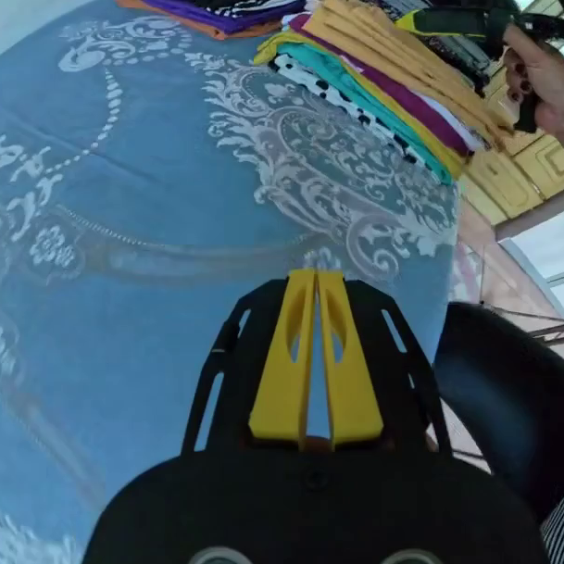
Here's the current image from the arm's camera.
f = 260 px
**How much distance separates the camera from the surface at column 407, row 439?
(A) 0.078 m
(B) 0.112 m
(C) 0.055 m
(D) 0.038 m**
C

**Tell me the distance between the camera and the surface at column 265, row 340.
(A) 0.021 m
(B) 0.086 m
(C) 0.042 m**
B

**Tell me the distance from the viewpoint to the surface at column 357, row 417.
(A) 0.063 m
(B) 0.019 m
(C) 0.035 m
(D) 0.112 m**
A

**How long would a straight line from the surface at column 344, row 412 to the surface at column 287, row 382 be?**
0.019 m.

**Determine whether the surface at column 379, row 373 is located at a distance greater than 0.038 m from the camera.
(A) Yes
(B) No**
A

